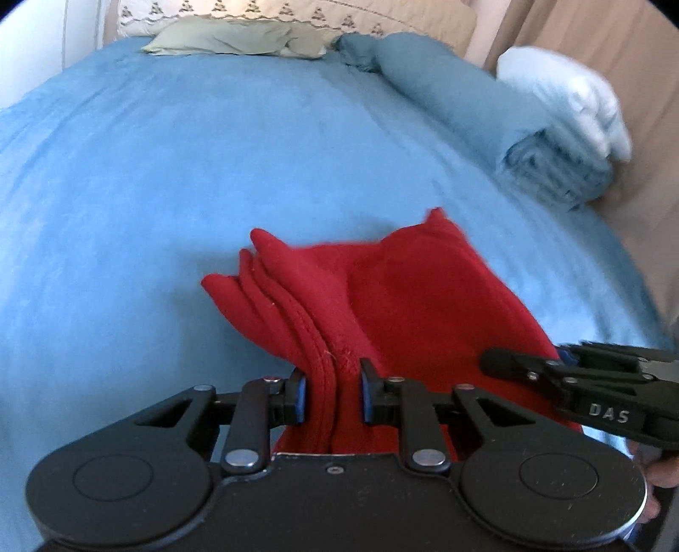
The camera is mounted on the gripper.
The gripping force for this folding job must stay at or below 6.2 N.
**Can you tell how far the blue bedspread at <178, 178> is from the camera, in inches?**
12.2

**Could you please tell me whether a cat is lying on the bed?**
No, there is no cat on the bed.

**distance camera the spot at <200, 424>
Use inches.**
3.0

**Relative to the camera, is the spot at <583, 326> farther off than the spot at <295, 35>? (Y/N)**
N

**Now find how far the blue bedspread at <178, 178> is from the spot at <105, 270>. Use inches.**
5.8

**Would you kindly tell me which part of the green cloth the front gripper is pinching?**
The cloth is red rather than green, and the front gripper is pinching its bunched folds.

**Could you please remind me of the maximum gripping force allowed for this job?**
6.2 N

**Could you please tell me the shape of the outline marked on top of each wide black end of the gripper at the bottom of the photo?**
Each outline is round, like a circle or oval.

